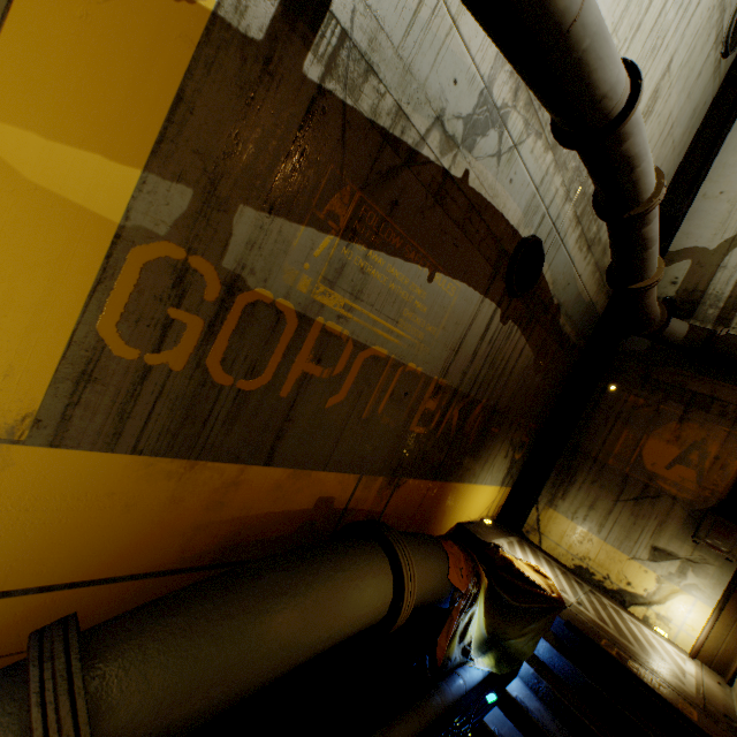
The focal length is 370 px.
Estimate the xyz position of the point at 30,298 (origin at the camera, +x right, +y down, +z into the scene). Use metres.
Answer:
(-1.78, -0.37, 1.94)

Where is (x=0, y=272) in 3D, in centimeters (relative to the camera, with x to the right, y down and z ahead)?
(-183, -48, 183)

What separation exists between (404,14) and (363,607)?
14.7ft

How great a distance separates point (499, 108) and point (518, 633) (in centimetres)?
678

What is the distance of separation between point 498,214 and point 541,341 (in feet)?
9.28

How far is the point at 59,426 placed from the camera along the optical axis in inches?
87.6

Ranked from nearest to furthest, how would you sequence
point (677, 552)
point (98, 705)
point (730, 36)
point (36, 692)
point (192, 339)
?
point (36, 692)
point (98, 705)
point (192, 339)
point (677, 552)
point (730, 36)

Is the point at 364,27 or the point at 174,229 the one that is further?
the point at 364,27

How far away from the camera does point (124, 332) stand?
2.27 m

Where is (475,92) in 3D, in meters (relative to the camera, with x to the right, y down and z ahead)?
(0.98, -2.54, 3.40)

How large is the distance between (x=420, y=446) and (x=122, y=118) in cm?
434

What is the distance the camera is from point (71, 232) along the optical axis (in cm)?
195

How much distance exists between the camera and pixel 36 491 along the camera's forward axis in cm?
227

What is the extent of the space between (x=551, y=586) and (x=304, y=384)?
5.22 meters

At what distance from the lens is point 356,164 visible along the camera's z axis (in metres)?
2.88

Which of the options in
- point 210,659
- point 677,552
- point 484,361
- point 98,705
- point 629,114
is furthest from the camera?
point 677,552

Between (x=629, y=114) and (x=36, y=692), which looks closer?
(x=36, y=692)

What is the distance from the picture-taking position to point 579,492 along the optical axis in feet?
24.1

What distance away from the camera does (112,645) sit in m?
1.95

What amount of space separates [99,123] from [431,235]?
2.70 metres

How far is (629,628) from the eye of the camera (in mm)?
5684

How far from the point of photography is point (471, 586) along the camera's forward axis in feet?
15.5

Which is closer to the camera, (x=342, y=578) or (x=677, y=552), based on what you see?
(x=342, y=578)
